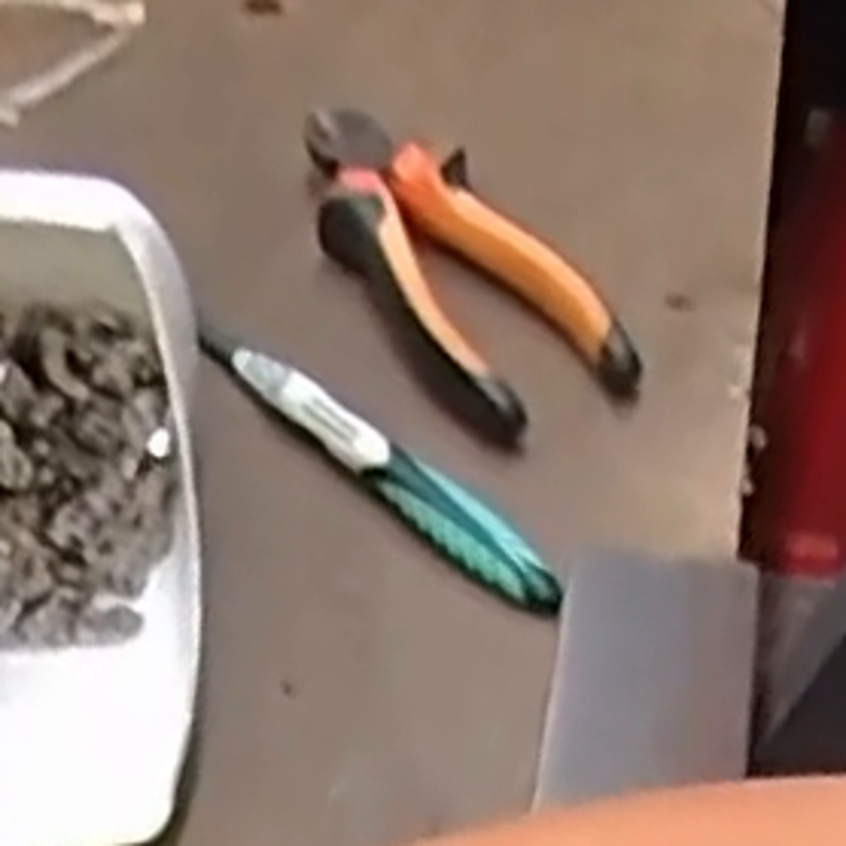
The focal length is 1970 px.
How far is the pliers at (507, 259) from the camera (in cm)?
60.2
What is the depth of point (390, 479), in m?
0.546
